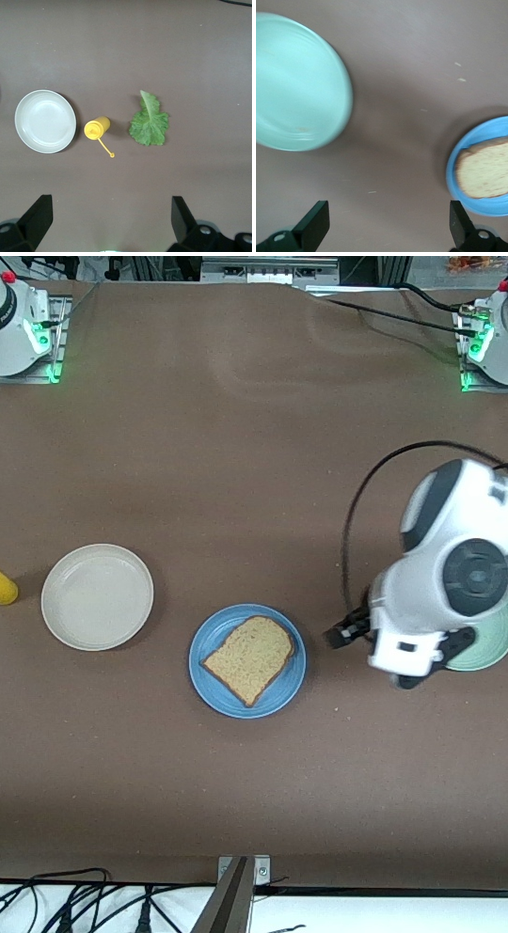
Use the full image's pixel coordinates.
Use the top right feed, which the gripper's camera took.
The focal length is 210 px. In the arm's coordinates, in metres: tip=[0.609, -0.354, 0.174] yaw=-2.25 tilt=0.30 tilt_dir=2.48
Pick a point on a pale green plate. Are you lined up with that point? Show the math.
Pale green plate: pixel (282, 77)
Going straight down, the gripper lands at: (395, 124)
Gap right in the picture ≈ -0.164 m
Gap up in the picture ≈ 0.079 m
Picture right, in the arm's axes = (cos(yaw), sin(yaw)) = (cos(-2.25), sin(-2.25)) = (-0.628, -0.778)
Picture up, in the arm's axes = (-sin(yaw), cos(yaw)) = (0.778, -0.628)
Move = gap right × picture right + gap up × picture up = -0.164 × (-0.628, -0.778) + 0.079 × (0.778, -0.628) = (0.164, 0.078) m
New position = tip + move = (0.609, -0.354) + (0.164, 0.078) = (0.773, -0.276) m
Distance to move = √(0.164² + 0.078²) = 0.182 m
Lined up (within 0.02 m)? 0.182 ≥ 0.02, so no
